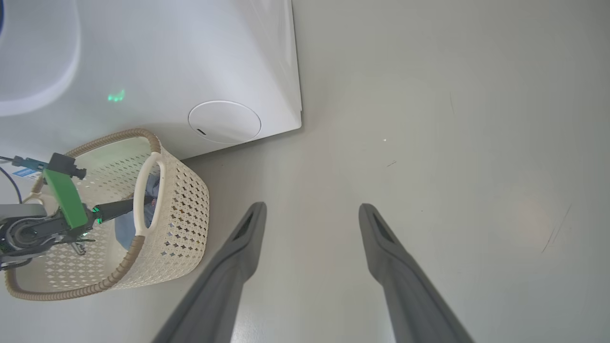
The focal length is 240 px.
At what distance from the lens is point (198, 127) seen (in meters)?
0.354

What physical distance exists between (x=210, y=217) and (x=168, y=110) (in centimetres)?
18.3

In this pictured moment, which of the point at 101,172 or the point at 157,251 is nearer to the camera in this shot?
the point at 157,251

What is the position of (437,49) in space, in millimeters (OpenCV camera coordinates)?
(221, -199, 386)

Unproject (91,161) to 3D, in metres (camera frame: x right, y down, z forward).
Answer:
(-0.364, -0.010, 0.378)

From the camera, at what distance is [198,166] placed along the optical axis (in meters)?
0.445

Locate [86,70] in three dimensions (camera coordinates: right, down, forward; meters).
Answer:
(-0.243, -0.107, 0.244)

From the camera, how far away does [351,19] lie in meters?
0.470

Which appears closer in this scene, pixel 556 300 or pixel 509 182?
pixel 556 300

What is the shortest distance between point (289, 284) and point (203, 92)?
0.913 ft

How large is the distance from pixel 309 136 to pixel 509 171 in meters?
0.280

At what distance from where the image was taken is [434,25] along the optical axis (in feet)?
1.331

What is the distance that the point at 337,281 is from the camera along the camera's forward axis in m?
0.298

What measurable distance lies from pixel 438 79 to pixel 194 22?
34.8 cm

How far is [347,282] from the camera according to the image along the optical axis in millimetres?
293

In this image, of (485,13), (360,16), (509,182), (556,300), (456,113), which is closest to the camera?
(556,300)

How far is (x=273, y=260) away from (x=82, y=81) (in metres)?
0.325

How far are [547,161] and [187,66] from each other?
447 millimetres

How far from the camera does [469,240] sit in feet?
0.892

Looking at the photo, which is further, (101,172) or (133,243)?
(101,172)

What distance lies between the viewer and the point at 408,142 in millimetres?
341

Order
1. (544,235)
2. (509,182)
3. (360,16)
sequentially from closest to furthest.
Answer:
(544,235)
(509,182)
(360,16)

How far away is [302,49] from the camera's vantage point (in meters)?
0.477
